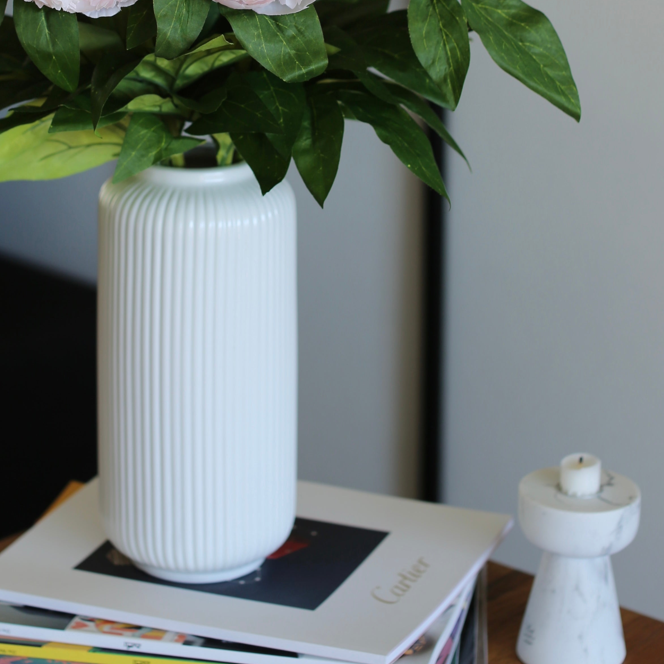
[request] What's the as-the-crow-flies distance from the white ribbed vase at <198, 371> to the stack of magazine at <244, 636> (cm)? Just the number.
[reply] 14
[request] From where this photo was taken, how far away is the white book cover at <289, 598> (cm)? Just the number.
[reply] 125
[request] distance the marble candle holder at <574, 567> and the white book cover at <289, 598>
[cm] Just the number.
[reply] 16
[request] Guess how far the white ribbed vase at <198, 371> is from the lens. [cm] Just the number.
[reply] 123
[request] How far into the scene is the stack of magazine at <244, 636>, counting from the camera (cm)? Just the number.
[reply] 121
